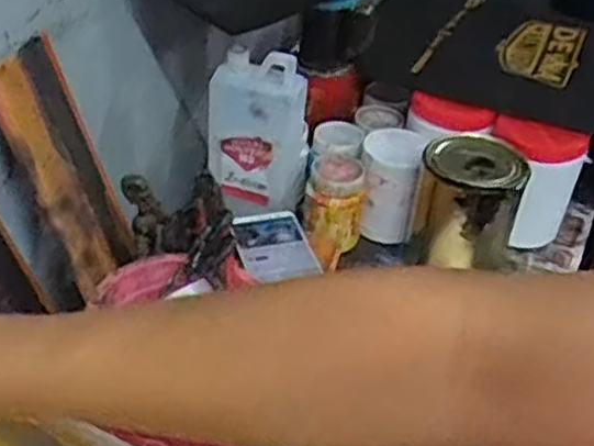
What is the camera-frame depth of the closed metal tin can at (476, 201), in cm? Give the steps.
Edge pixels: (468, 134), (468, 268)
Real span across the line of sight ≈ 14.6 cm
Apparent span = 268 - 134 = 134 px
Focal length ≈ 800 px
Distance from the camera = focal length × real span / apparent span = 800 × 14.6 / 134 = 87.2 cm
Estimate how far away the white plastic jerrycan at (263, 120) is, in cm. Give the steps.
Edge pixels: (240, 47), (240, 215)
Real span across the line of sight ≈ 18.9 cm
Apparent span = 215 - 47 = 168 px
Distance from the camera = focal length × real span / apparent span = 800 × 18.9 / 168 = 90.0 cm
